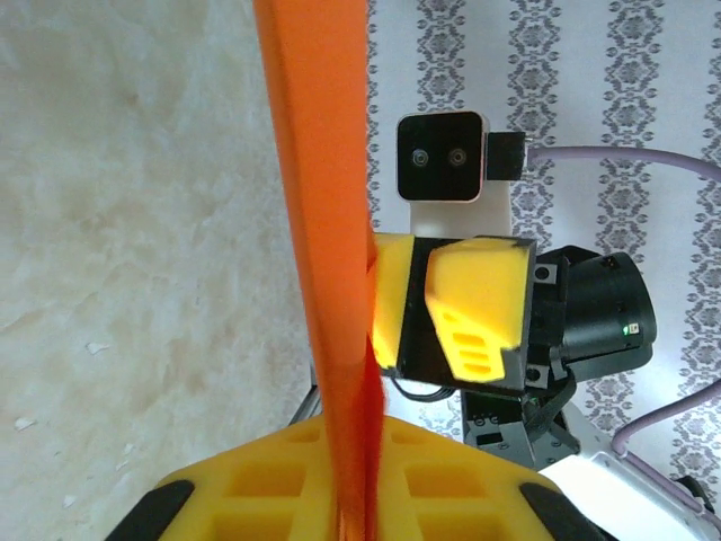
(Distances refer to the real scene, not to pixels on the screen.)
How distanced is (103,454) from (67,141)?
17.3 centimetres

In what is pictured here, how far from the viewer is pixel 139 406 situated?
11.13 inches

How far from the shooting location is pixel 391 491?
0.061 meters

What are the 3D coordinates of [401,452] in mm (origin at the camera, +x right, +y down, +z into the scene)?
(8, 29, 72)

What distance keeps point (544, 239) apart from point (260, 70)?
45.5cm

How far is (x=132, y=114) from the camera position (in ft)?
0.905

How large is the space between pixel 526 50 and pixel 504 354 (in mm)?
641

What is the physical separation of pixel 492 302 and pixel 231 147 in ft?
1.141

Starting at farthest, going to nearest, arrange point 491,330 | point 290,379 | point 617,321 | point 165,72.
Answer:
point 290,379, point 165,72, point 617,321, point 491,330

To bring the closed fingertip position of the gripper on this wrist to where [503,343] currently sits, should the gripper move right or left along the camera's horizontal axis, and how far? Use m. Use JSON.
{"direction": "right", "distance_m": 0.046}

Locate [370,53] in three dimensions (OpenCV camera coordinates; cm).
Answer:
(2.6, -34.0, 67.9)

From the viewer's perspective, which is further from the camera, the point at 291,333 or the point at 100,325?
the point at 291,333

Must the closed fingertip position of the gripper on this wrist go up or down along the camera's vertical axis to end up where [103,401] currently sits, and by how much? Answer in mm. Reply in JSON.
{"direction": "down", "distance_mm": 38}

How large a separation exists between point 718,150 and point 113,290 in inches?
29.91

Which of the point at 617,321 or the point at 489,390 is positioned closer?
the point at 489,390

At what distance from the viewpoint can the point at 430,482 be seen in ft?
0.232

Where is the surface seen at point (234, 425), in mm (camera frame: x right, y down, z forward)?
(-113, 145, 424)

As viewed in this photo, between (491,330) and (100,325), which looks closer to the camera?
(491,330)

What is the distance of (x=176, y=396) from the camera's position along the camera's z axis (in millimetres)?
326

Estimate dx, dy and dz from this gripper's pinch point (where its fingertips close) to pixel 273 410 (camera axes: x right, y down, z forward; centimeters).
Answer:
(-9.6, 12.9, 43.5)

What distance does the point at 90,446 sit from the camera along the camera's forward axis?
0.793 feet

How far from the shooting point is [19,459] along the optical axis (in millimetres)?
199

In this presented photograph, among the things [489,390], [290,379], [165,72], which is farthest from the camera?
[290,379]

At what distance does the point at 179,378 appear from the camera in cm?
32.9

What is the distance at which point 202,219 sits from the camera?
1.195ft

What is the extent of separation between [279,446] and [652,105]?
2.448 ft

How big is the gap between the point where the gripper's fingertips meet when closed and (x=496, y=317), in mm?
64
